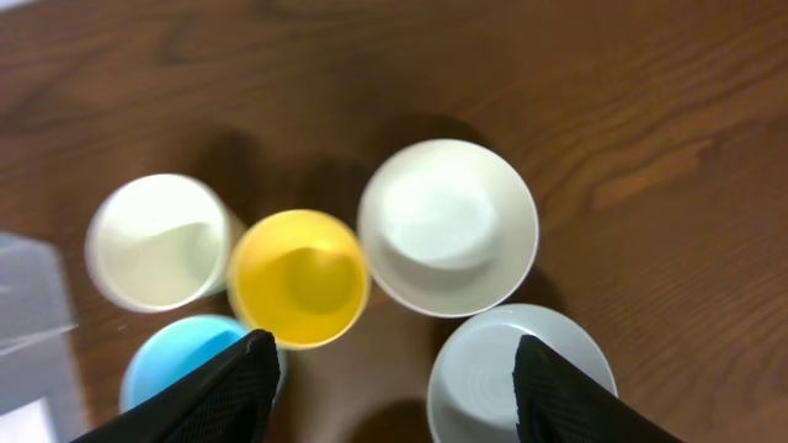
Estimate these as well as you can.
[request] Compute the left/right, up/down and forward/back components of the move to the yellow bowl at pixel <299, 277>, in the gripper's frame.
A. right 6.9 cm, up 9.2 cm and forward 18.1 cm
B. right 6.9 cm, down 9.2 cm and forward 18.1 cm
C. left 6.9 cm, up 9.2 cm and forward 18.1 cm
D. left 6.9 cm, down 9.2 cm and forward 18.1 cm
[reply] D
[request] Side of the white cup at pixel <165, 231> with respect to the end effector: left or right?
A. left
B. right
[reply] A
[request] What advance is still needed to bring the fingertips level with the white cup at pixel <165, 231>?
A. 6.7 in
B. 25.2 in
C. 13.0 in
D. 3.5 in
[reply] A
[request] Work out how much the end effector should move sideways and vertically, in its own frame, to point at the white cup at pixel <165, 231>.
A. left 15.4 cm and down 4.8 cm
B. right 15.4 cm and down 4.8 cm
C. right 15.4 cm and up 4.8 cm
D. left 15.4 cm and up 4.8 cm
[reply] A
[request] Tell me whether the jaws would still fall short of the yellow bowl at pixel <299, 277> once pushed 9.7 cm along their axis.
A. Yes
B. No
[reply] A
